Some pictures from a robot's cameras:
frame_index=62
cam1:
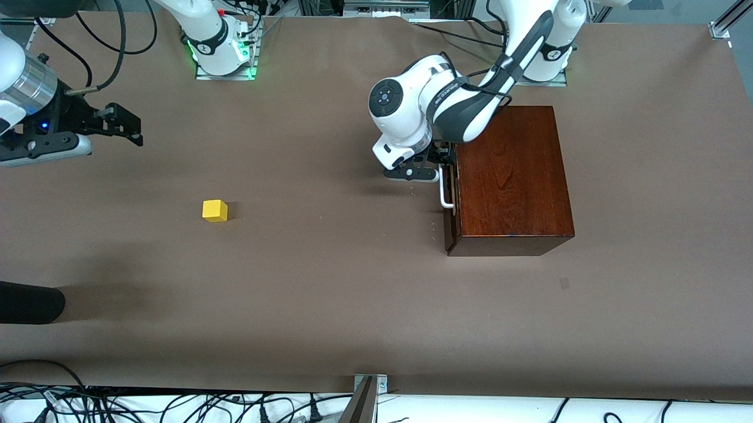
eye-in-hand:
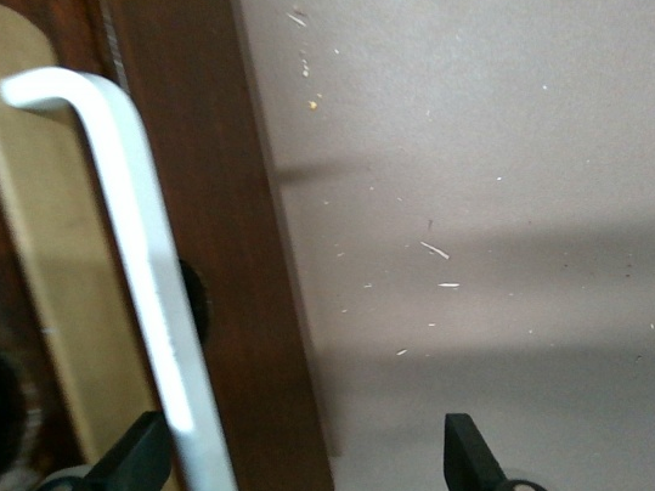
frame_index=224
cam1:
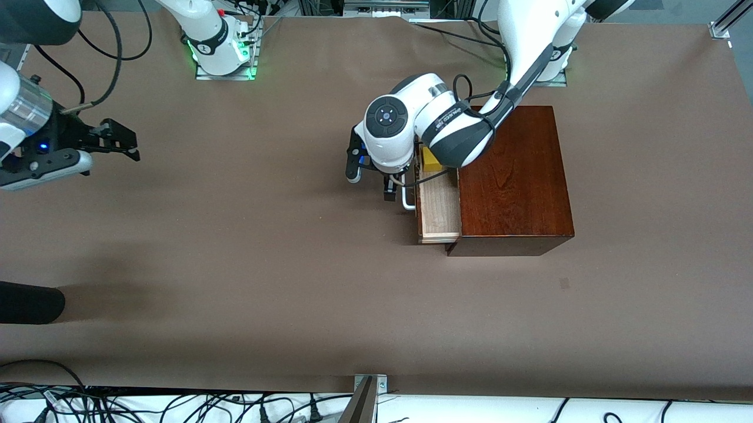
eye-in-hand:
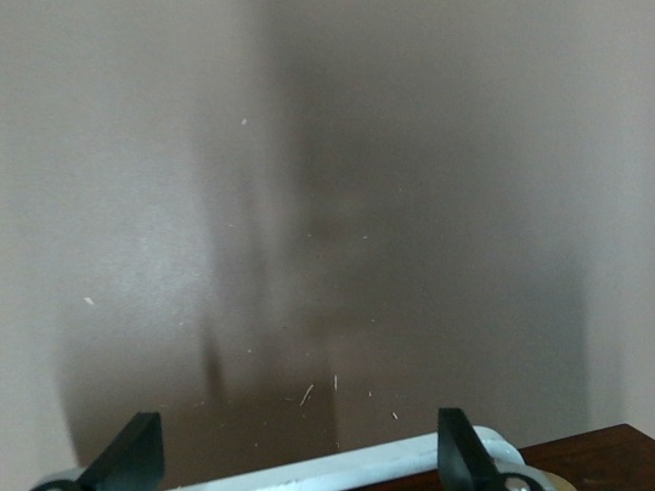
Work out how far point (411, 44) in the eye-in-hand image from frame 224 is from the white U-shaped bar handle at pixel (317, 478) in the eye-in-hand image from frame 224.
25.7 cm

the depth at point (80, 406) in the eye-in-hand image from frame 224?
29.1 cm

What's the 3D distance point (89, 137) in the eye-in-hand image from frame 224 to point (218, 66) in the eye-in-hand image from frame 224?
8.7 cm

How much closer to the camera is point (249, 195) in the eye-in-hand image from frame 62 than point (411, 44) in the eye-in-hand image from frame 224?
5.7 cm

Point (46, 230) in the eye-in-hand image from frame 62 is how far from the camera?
13.0 cm

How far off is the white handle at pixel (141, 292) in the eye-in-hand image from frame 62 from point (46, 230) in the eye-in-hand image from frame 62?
3.3 cm

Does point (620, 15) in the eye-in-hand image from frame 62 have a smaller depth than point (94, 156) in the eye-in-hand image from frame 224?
yes

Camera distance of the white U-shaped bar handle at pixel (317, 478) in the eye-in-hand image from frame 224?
16.3 cm

